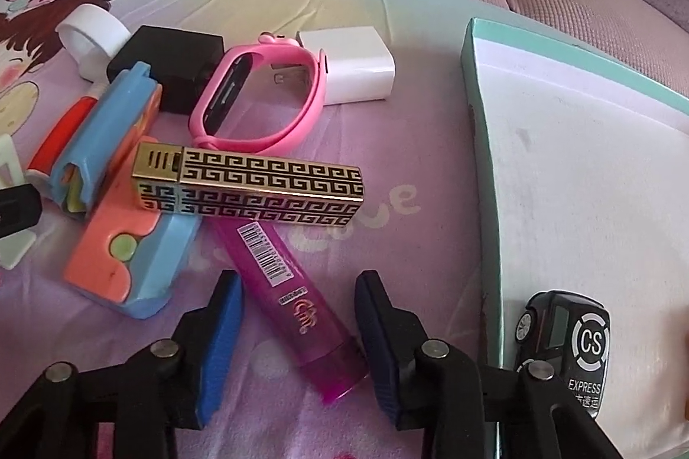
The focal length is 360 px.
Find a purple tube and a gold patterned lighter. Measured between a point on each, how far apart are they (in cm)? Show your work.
Purple tube: at (289, 300), depth ≈ 11.3 cm
Gold patterned lighter: at (253, 186), depth ≈ 11.7 cm
Difference across the image ≈ 3.8 cm
Depth difference = 11.7 − 11.3 = 0.4 cm
Total distance = √(difference across the image² + depth difference²) = √(3.8² + 0.4²) = 3.8 cm
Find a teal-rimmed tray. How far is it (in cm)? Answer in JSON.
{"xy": [483, 123], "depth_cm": 13.8}
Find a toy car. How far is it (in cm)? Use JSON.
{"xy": [564, 341], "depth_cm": 8.0}
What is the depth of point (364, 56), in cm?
16.5
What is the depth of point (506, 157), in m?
0.153
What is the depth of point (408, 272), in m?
0.126
